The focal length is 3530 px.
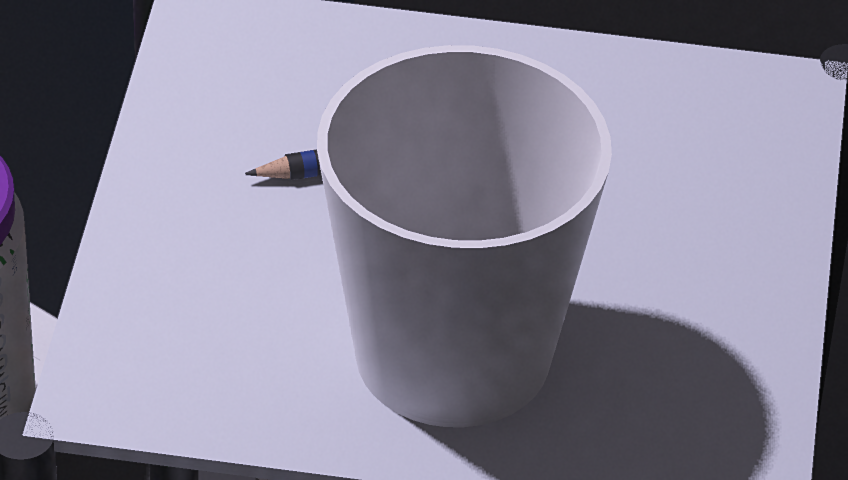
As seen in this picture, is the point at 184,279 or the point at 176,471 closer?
the point at 184,279

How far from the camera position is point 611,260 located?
44.17 inches

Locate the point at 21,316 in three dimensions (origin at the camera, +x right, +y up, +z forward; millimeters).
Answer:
(-159, -30, 1399)

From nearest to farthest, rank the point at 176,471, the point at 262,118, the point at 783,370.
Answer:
the point at 783,370 → the point at 262,118 → the point at 176,471

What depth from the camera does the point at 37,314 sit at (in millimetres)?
1528

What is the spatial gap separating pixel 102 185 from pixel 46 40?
1.740 metres

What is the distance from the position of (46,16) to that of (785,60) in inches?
68.80

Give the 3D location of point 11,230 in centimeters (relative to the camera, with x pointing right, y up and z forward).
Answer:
(-16.1, 0.4, 137.4)

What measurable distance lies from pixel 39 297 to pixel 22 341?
49.40 inches

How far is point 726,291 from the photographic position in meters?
1.114

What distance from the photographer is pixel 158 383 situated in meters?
1.078

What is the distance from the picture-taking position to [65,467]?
1.463 meters

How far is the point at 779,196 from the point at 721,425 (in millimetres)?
104

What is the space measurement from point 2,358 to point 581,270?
355 millimetres

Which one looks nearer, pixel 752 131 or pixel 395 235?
pixel 395 235

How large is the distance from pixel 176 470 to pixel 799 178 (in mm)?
332

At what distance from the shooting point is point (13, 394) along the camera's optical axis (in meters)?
1.418

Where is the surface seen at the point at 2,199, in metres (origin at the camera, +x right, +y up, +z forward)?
(-0.163, 0.016, 1.363)

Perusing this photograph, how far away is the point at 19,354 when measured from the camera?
1409 mm

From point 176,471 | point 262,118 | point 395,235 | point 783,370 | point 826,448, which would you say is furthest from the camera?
point 826,448

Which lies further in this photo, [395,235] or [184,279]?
[184,279]

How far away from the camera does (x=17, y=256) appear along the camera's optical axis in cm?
137.5

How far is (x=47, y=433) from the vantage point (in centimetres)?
106.3
